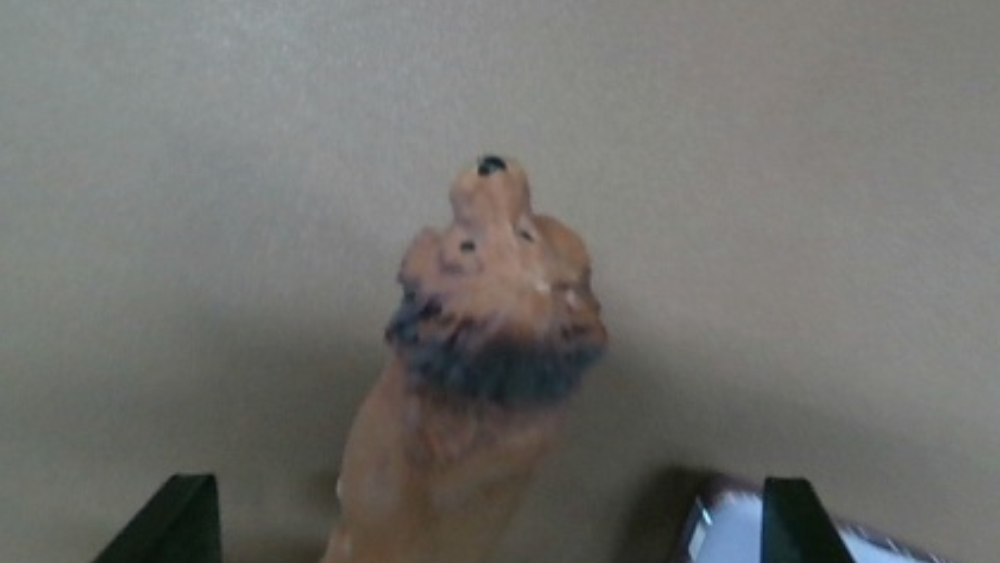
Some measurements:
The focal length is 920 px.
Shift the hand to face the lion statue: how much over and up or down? Move 0 cm to the left and 3 cm up.
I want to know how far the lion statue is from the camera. Its depth is about 13 cm.
